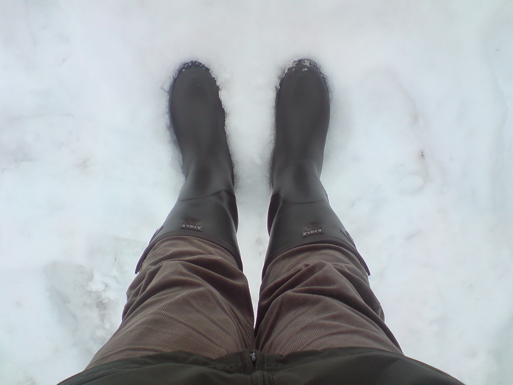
Identify whichever of the brown corduroy trousers at (224, 308) and the black rubber boot at (301, 166) lies farther from the camera.
the black rubber boot

What's the depth of the surface at (452, 206) in this frame? A rough figure will do.
about 0.92 meters

Find the depth of the surface at (189, 60). A rough figure will do.
about 1.02 meters

For this image, is the surface at (459, 219) less than 2 meters away from the camera? Answer yes or no.
yes

Report the depth value at the surface at (151, 119). A rough figure will do.
about 0.99 meters

